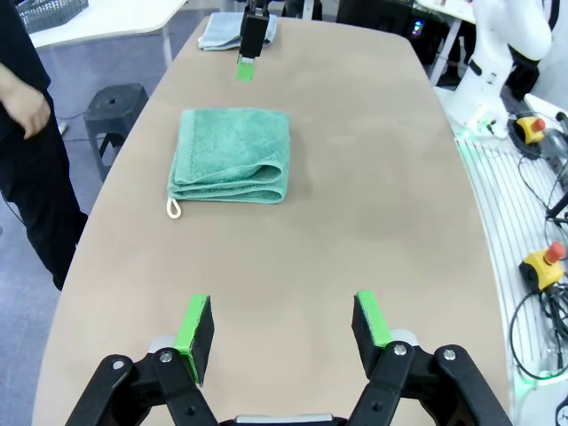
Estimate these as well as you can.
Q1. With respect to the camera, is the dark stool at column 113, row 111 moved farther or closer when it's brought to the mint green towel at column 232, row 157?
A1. Closer

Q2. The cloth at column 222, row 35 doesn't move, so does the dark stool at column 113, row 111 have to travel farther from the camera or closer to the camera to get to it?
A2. Closer

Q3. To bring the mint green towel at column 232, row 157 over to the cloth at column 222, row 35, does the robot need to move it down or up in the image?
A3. Up

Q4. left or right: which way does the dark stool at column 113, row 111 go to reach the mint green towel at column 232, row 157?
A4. Right

